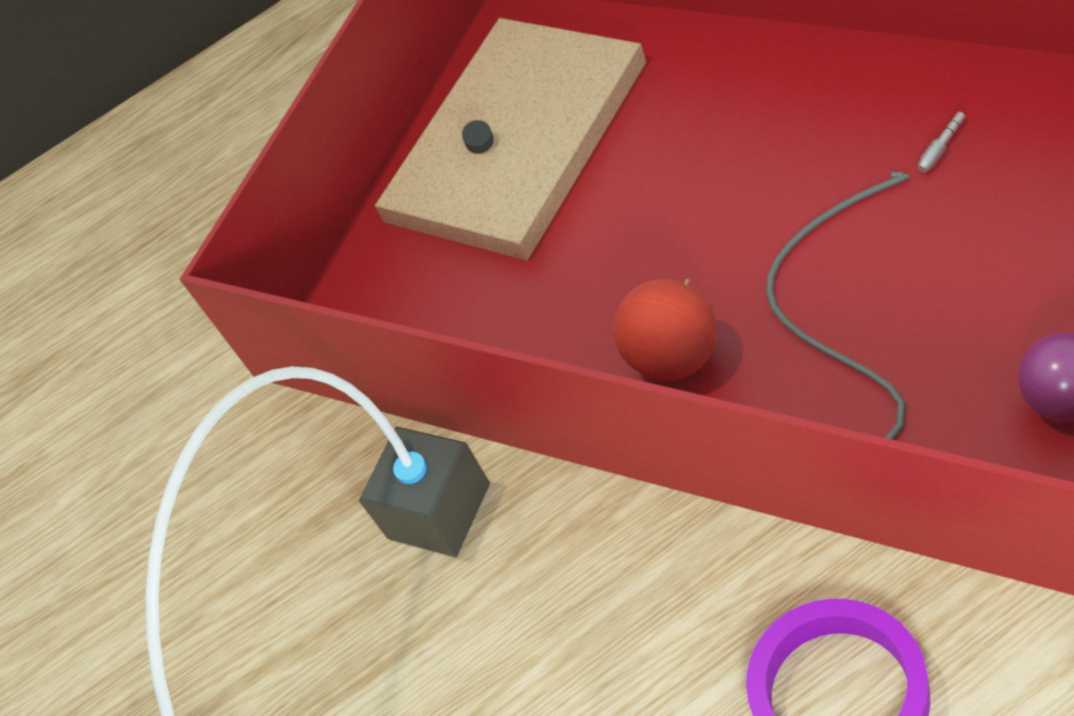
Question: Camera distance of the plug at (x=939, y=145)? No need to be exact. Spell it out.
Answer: One thousand twenty-four millimetres

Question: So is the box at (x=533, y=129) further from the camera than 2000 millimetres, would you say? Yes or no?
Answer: No

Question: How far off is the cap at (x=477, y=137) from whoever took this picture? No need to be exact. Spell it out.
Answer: One thousand one hundred eleven millimetres

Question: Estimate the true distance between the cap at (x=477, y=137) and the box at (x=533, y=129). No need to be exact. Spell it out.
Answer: Forty-two millimetres

